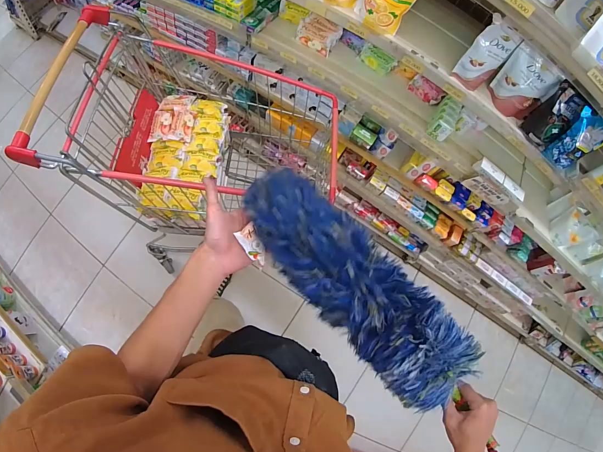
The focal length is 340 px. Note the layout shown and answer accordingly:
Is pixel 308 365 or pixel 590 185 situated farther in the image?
pixel 590 185

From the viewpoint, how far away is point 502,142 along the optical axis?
2.759 feet

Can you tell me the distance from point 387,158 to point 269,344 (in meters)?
0.71

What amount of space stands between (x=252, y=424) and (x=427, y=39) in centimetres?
76.1

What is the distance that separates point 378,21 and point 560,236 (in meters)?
0.76

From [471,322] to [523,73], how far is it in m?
1.25

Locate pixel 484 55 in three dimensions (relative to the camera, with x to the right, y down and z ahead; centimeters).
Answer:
(36.5, -32.2, 52.8)

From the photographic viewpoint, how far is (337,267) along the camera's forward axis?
16.56 inches

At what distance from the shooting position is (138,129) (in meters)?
0.74

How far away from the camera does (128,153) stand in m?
0.71

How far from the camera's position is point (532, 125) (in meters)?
0.58

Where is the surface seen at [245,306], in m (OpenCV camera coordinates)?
(-0.208, 0.308, 1.255)

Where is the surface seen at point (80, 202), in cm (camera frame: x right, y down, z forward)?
(-91.3, -8.0, 118.6)

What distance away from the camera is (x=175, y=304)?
0.40 metres

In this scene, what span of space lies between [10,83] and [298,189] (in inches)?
72.06

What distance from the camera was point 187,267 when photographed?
1.396ft

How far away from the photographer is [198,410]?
0.28m

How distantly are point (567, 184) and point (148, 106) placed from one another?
1052 mm

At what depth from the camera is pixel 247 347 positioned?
0.48m

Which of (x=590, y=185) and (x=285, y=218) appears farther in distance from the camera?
(x=590, y=185)
